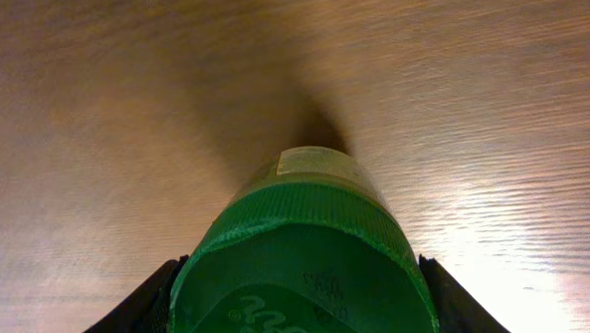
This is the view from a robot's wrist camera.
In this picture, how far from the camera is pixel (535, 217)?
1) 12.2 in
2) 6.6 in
2) 6.6 in
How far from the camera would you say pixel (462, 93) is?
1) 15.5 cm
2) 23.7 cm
1) 15.5 cm
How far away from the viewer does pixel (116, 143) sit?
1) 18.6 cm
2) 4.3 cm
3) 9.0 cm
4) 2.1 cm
1) 18.6 cm
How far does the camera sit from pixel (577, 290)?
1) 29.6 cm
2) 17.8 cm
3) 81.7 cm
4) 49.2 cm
2) 17.8 cm
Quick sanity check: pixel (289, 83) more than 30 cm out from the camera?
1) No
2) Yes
1) No
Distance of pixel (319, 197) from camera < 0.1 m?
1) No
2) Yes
2) Yes
